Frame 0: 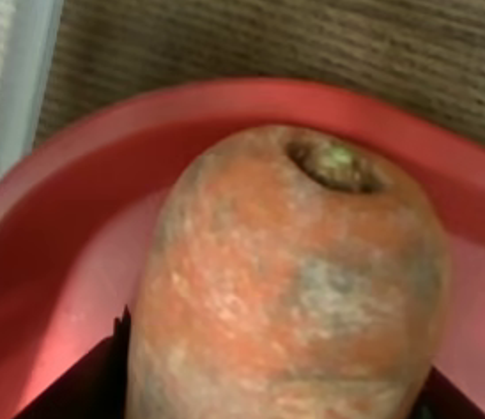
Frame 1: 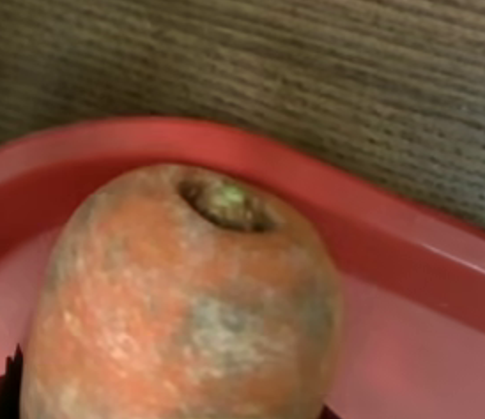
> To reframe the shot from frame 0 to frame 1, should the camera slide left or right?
right
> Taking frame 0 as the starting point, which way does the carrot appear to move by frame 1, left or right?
left
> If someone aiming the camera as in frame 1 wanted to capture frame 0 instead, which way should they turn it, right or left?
left
